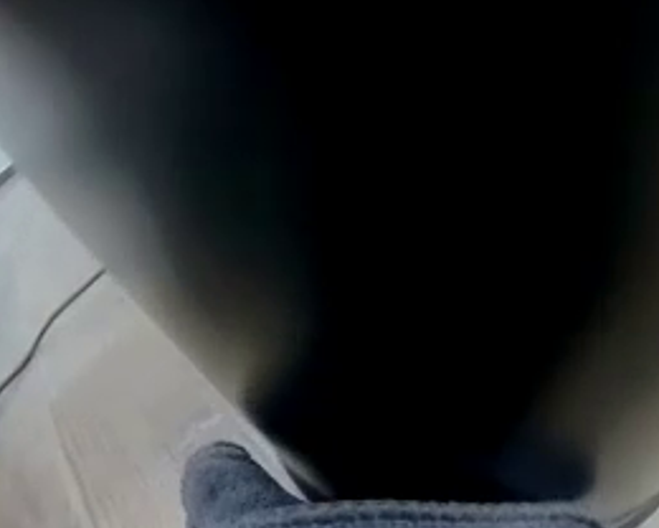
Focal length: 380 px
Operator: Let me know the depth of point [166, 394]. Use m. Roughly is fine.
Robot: 0.22
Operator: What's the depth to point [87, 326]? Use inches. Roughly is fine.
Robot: 13
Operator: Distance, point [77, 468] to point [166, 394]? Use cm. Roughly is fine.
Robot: 8
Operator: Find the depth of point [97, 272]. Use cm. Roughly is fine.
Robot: 40
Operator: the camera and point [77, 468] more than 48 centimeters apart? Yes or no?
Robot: no
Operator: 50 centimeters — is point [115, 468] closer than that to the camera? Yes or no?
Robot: yes
